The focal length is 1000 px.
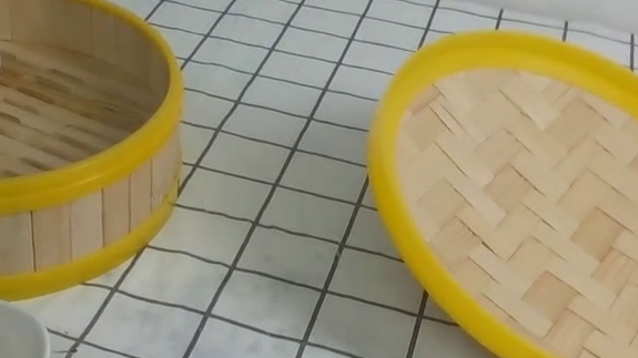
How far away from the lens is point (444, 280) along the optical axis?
43.0 cm

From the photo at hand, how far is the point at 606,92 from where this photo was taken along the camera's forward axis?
55.8 cm

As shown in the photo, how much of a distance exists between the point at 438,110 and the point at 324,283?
0.10 meters

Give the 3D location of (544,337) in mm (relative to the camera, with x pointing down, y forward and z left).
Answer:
(72, 461, -101)

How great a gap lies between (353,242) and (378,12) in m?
0.28

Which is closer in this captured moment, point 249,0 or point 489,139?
point 489,139

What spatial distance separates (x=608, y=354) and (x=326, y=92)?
0.872 feet

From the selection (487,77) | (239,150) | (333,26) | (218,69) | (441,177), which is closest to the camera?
(441,177)

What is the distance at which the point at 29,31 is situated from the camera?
595 millimetres

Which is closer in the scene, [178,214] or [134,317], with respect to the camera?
[134,317]

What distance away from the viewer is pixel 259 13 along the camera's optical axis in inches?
29.16

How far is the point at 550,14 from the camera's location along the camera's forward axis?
77.2 centimetres

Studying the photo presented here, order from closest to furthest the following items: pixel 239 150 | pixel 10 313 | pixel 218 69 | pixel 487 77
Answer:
pixel 10 313 < pixel 487 77 < pixel 239 150 < pixel 218 69

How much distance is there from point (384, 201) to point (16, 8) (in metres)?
0.28

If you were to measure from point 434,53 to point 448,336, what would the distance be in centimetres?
14.2

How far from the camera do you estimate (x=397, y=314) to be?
0.49m

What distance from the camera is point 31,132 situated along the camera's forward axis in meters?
0.53

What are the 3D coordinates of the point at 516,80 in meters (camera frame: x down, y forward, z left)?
(-0.051, 0.549, -0.103)

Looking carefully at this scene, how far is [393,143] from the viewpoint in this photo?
470mm

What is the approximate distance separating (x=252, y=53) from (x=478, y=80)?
203mm

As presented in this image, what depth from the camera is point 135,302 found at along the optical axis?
0.47 m

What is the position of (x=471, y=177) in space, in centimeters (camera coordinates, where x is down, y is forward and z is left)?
(0.0, 51.0, -7.5)
